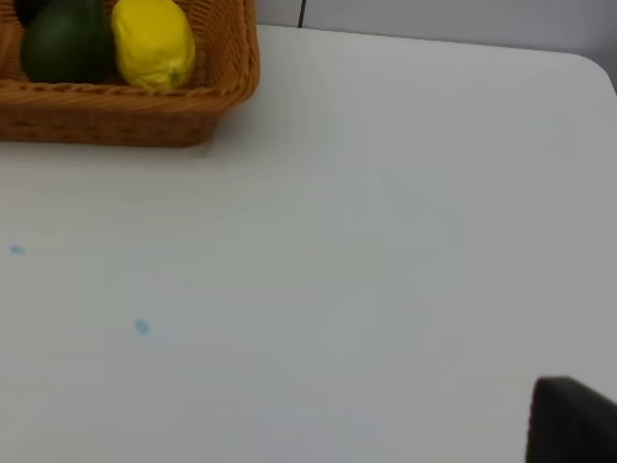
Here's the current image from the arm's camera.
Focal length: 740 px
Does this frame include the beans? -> No
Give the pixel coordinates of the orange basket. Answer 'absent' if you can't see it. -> x=37, y=111
